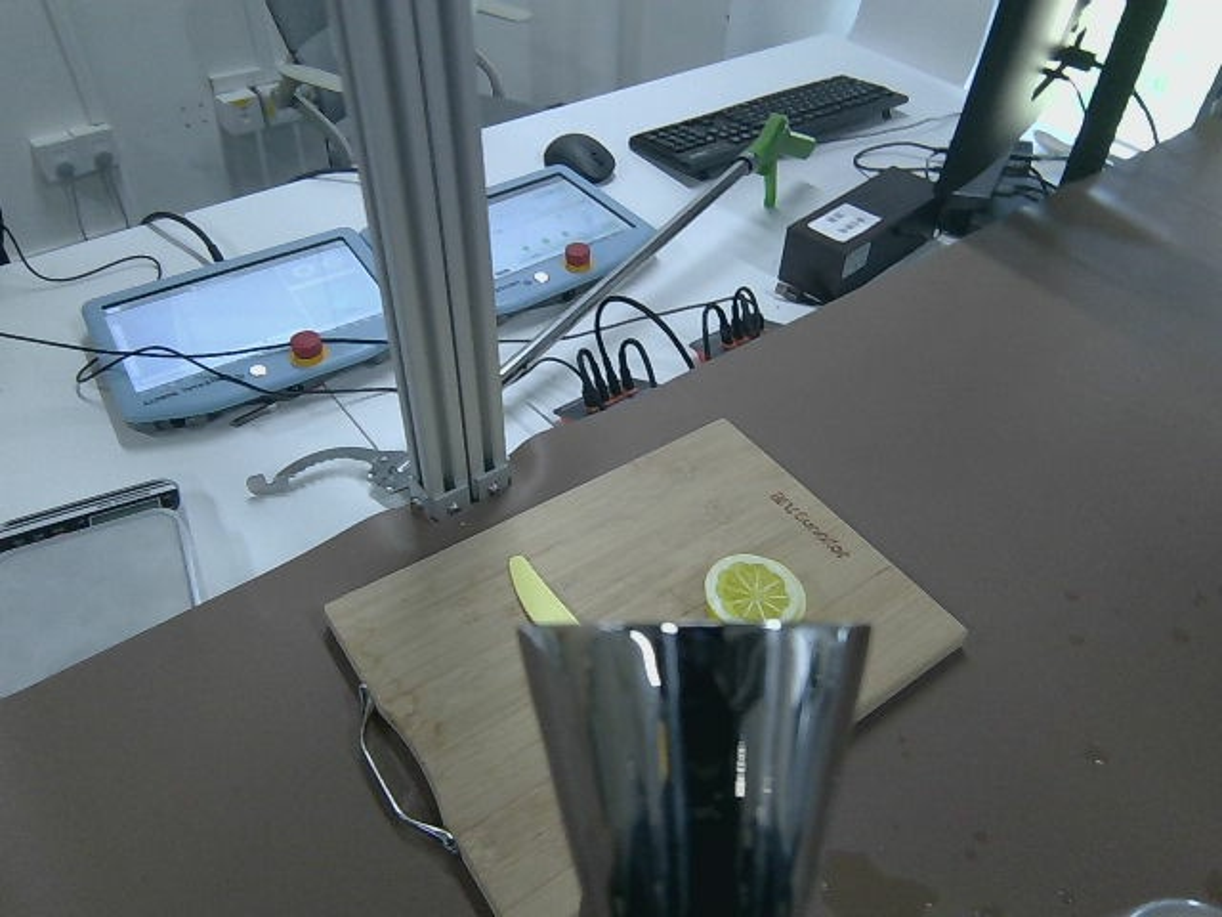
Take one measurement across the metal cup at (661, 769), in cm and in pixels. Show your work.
Actual size ≈ 4.3 cm
Opposite edges: (550, 769), (835, 769)
Size in the image = 835 − 550 = 285 px
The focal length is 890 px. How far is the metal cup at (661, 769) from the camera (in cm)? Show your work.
Distance = focal length × actual size ÷ size in the image = 890 × 4.3 ÷ 285 = 13.4 cm
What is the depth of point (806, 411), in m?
0.73
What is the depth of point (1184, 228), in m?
0.96
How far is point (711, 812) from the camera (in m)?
0.13
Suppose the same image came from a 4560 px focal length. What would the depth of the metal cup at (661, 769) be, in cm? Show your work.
Distance = focal length × actual size ÷ size in the image = 4560 × 4.3 ÷ 285 = 68.8 cm
